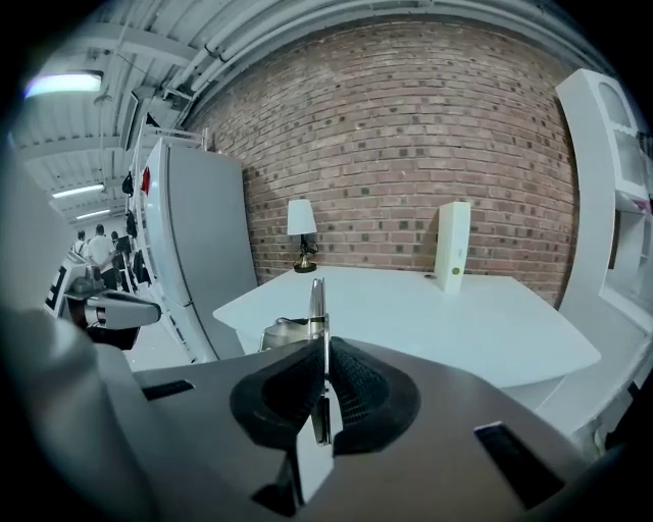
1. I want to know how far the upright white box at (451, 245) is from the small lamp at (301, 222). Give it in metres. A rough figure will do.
~0.65 m.
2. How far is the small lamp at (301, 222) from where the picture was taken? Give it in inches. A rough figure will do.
~30 in.
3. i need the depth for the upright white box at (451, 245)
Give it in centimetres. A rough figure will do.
~44 cm.
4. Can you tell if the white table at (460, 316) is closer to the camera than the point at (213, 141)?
Yes.
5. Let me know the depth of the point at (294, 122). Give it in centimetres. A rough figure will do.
~75 cm.
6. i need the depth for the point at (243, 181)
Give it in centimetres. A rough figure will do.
~100 cm.
